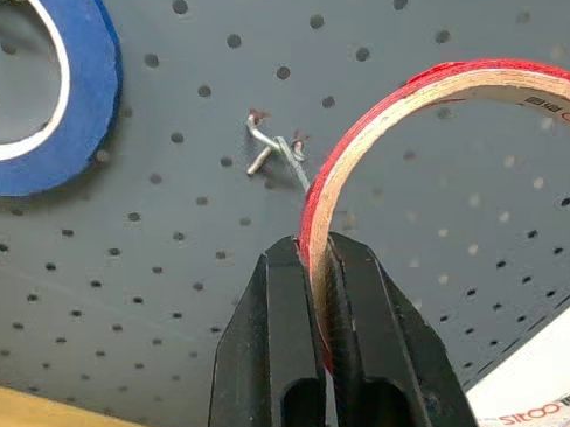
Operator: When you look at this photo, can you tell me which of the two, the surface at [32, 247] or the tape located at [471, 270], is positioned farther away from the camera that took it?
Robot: the tape located at [471, 270]
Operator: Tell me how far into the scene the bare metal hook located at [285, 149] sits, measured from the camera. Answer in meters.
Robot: 0.207 m
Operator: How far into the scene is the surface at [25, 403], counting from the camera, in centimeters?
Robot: 27.3 cm
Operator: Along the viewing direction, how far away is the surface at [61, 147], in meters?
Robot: 0.183 m
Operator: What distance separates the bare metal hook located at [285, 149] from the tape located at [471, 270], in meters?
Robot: 0.137 m
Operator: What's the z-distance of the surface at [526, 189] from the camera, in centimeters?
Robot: 24.4 cm
